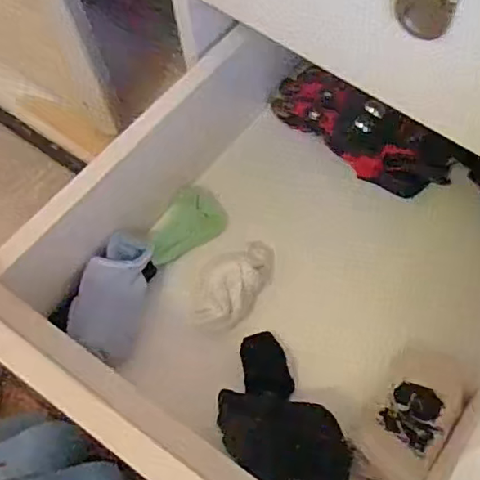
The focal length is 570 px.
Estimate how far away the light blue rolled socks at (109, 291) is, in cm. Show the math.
Edges: (135, 236), (92, 353)
Actual size ≈ 11.0 cm
Apparent size = √((135 − 92)² + (353 − 236)²) = 125 px
Depth = focal length × actual size / apparent size = 570 × 11.0 / 125 = 50.2 cm
